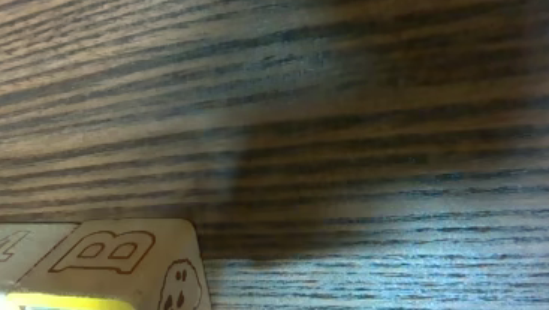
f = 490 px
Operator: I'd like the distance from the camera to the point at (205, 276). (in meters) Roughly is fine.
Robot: 0.11 meters from the camera.
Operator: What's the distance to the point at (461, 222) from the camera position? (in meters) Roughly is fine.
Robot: About 0.10 meters from the camera.
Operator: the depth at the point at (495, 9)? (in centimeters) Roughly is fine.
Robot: Approximately 8 centimeters.
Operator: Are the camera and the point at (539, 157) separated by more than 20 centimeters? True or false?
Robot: false
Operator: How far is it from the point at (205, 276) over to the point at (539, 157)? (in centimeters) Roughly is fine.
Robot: Straight line: 7 centimeters.
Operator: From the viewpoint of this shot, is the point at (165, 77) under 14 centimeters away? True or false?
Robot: true
